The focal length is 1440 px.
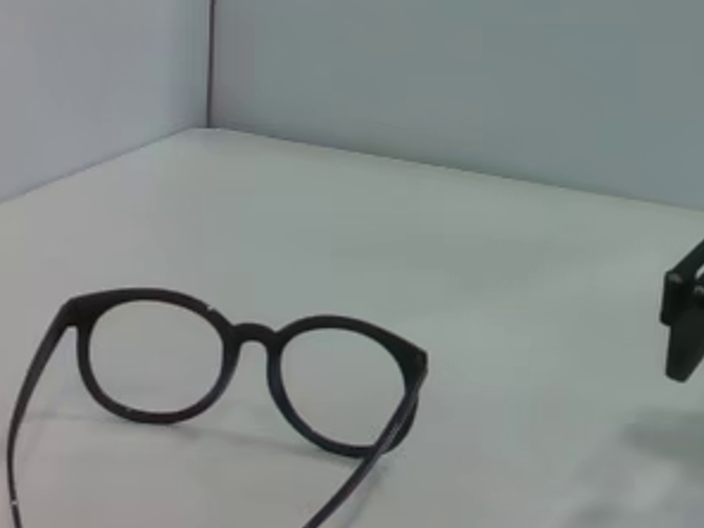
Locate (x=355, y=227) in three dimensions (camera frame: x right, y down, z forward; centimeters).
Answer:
(0.2, -2.1, 84.1)

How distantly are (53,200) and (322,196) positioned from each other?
160 mm

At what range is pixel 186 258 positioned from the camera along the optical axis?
30.06 inches

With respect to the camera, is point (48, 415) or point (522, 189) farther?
point (522, 189)

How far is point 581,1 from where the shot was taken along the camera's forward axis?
0.921 m

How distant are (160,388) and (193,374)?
0.022 m

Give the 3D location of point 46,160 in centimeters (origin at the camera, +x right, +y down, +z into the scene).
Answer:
(-17.5, -6.0, 85.5)

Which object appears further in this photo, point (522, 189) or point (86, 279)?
point (522, 189)

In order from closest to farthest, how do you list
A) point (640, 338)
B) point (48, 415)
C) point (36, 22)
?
point (48, 415) < point (640, 338) < point (36, 22)

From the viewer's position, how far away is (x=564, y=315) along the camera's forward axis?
0.727 metres

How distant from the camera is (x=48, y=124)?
850 mm

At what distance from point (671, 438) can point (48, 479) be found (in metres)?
0.249

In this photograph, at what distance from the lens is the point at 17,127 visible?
0.819 m

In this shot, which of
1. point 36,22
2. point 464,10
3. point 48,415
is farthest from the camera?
point 464,10

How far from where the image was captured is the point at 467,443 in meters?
0.580

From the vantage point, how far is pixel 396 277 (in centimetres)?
76.2

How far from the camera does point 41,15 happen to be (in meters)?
0.820

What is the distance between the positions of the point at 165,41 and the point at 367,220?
0.207m

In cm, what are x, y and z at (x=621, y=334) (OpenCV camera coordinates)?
(13.3, 3.5, 70.7)

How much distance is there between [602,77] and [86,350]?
476 mm

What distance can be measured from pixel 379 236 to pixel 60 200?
7.11 inches

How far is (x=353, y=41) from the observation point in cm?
98.1

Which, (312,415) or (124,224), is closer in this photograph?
(312,415)
